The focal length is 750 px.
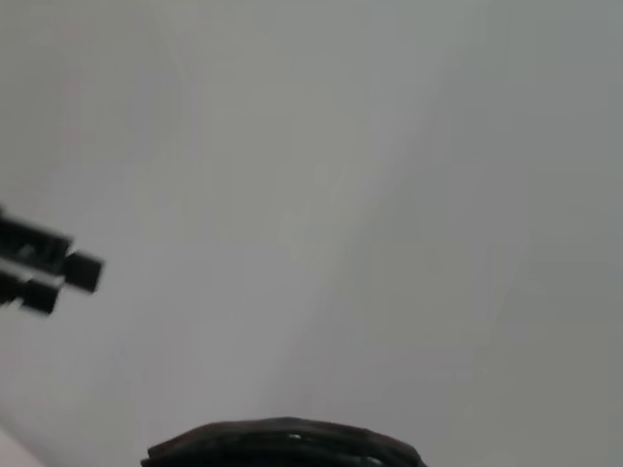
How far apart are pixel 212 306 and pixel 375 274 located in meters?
0.141

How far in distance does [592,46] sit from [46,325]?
1.644 feet

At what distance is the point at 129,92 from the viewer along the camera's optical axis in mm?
661

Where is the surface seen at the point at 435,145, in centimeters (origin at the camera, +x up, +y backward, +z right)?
(5.8, -49.7, 8.2)

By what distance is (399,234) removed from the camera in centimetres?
49.9

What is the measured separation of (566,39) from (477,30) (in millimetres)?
60

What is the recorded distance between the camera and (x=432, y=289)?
47.9 cm

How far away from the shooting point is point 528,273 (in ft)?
1.466

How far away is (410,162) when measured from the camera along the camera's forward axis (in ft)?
1.657

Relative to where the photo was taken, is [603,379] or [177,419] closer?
[603,379]

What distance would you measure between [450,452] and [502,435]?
0.033 meters

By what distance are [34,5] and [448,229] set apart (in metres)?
0.516

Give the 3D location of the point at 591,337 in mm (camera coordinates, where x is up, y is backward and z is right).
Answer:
(-57, -420, 154)

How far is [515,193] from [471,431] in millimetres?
145

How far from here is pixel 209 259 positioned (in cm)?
58.1

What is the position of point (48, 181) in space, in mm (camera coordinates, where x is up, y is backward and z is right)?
(49, -698, -245)

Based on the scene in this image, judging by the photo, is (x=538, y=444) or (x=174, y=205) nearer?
(x=538, y=444)

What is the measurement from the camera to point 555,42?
0.468m

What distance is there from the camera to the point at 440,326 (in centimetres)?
47.1

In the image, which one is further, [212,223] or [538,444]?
[212,223]

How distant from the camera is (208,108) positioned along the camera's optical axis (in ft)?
1.995
